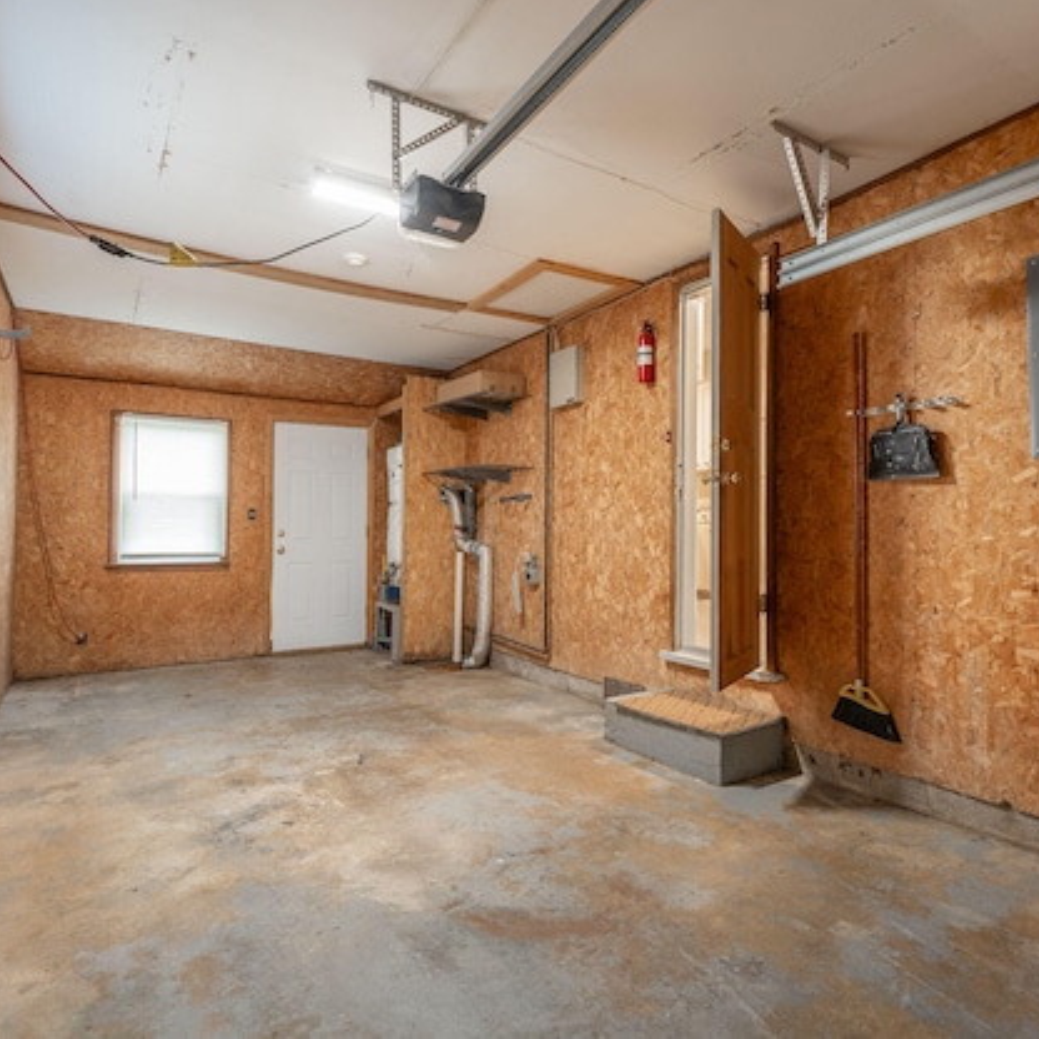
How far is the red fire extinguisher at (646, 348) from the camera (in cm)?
410.9
